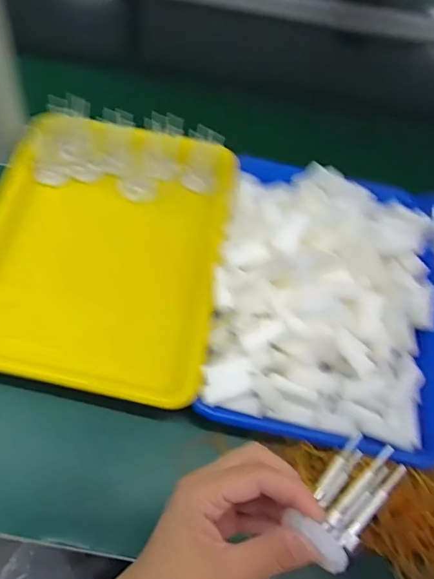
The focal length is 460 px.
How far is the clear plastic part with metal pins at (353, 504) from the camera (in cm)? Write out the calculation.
Opposite edges: (393, 448), (310, 543)
Physical size ≈ 7.4 cm
Apparent size = √((393 − 310)² + (543 − 448)²) = 126 px
Depth = focal length × physical size / apparent size = 460 × 7.4 / 126 = 27.0 cm
